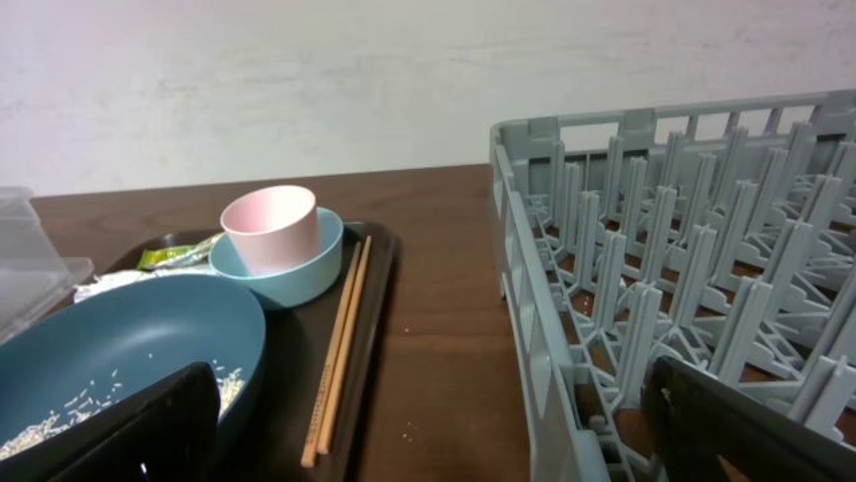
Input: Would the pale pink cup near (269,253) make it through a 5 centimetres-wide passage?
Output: No
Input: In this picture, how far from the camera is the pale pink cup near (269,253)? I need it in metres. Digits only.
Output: 0.340
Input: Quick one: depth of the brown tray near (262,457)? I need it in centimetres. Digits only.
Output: 26.3
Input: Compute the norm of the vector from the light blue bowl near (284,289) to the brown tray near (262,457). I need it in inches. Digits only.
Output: 5.3
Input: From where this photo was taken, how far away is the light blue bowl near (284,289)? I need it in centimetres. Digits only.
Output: 36.1
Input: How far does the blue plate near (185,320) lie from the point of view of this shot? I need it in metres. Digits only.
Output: 0.352
